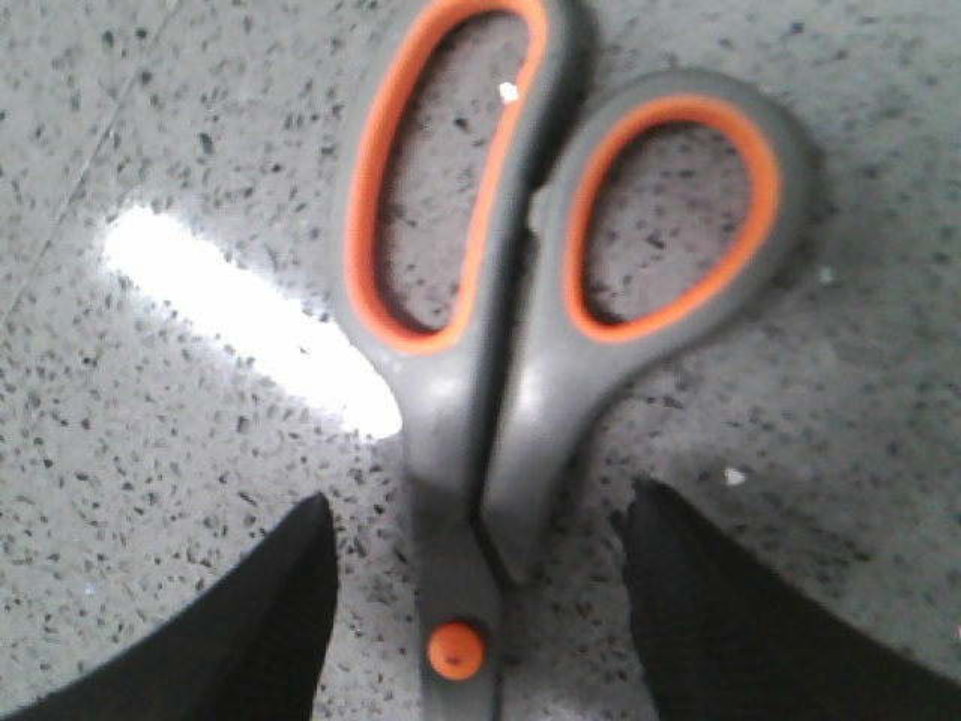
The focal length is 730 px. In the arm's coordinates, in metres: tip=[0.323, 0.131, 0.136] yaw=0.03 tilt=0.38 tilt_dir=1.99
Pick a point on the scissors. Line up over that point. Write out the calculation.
Scissors: at (496, 427)
Where the gripper would land: (501, 522)
Error right in the picture ~ 0.000 m
Error up in the picture ~ 0.017 m
Picture right, in the arm's axes = (cos(yaw), sin(yaw)) = (cos(0.03), sin(0.03)) = (1.000, 0.030)
Picture up, in the arm's axes = (-sin(yaw), cos(yaw)) = (-0.030, 1.000)
Move = error right * picture right + error up * picture up = 0.000 * (1.000, 0.030) + 0.017 * (-0.030, 1.000) = (-0.001, 0.017) m
New position = tip + move = (0.323, 0.131) + (-0.001, 0.017) = (0.322, 0.148) m
Distance to move = sqrt((-0.001)**2 + 0.017**2) = 0.017 m
Lined up already (within 0.02 m)? 0.017 < 0.02, so yes
